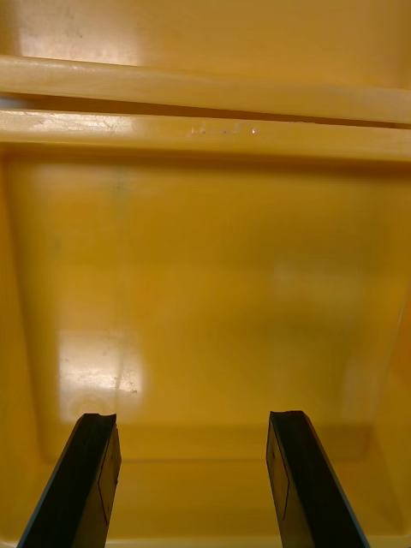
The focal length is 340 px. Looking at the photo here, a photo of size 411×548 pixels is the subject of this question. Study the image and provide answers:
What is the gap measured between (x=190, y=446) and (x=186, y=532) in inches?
2.52

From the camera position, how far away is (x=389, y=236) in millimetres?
248

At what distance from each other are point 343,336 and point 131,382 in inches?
7.04

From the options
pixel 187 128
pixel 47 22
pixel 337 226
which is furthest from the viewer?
pixel 337 226

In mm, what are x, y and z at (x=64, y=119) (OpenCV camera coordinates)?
(-63, -69, 158)

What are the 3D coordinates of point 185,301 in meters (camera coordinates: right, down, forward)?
(-0.009, 0.028, 0.258)

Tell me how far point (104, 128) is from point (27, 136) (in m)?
0.04

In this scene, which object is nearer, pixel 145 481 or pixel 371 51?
pixel 371 51

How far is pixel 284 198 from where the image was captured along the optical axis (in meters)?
0.24

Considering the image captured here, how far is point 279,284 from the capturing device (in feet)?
0.84

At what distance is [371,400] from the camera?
0.969 ft

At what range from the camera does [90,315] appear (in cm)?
25.9

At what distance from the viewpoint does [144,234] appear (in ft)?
0.79

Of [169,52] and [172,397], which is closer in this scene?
[169,52]

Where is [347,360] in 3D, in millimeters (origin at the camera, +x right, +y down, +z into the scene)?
(126, 80, 281)

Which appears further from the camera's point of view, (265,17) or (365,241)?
(365,241)

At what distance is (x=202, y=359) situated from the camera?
27.5 centimetres

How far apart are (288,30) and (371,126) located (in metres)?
0.09

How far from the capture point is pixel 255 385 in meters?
0.28

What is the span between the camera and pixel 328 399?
0.29 meters

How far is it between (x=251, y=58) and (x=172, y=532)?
1.103 ft

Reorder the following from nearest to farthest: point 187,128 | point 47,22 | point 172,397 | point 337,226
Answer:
point 187,128 < point 47,22 < point 337,226 < point 172,397

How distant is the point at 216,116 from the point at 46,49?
125 mm
